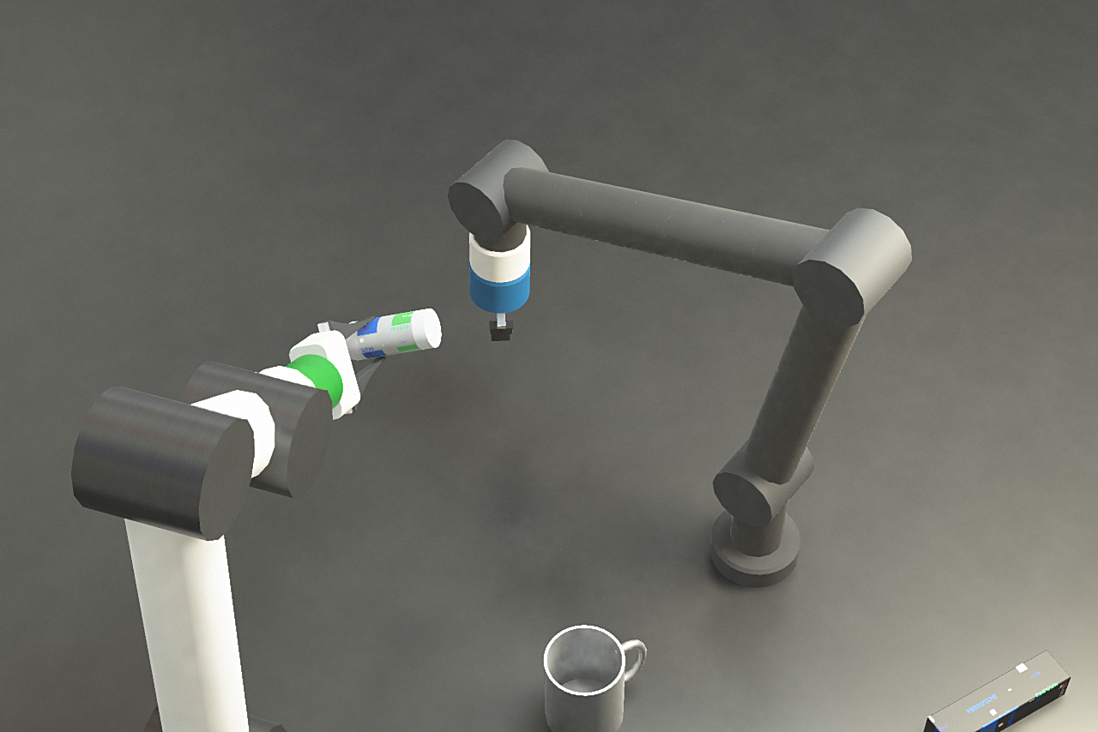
What's the depth of the mug seen at <587, 672> in this frame? (in meters)
2.13 m.
Depth of the bottle seen at <395, 335> from the viewer? (in meters)
2.05 m.
How far into the scene is point <459, 246>, counting from the camera? (in meters)
2.60 m.
Depth of point <1044, 582> from the viewer? (in meters)
2.22 m.
What is the Euclidean distance between the bottle seen at <395, 335> and the mug seen at <587, 672>? (in meters)
0.44 m.
